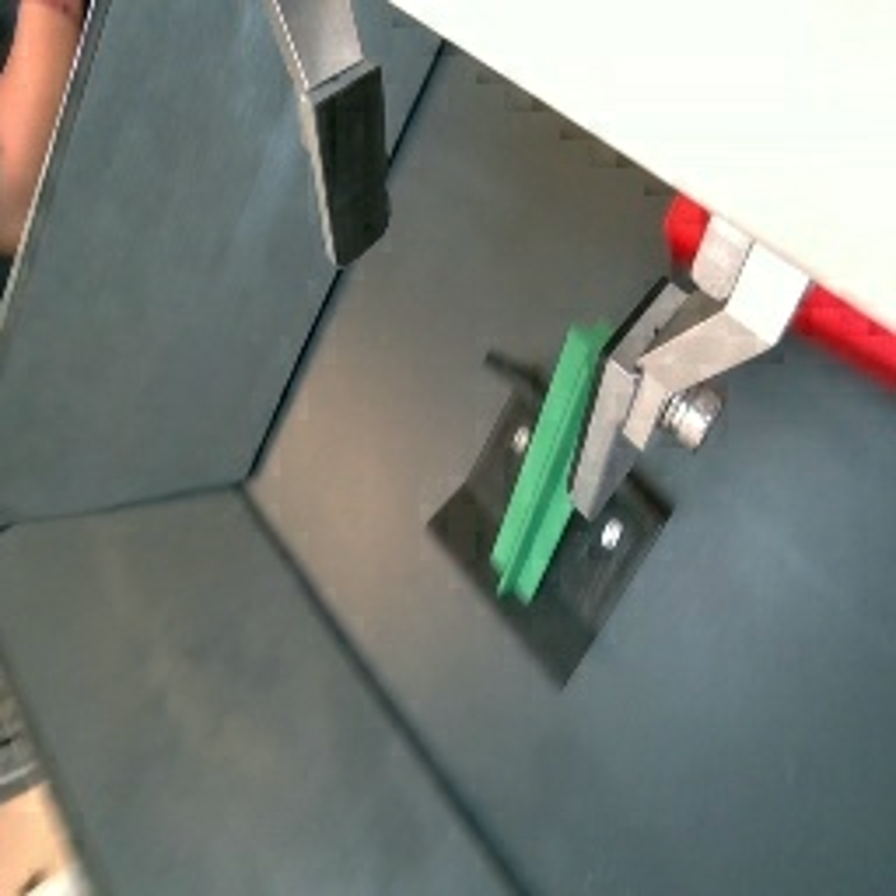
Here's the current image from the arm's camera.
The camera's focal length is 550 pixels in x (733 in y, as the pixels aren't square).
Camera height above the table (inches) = 15
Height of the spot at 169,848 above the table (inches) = 5
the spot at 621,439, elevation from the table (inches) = 10
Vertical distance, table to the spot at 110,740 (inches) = 5
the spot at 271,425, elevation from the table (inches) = 0
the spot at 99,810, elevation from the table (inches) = 5
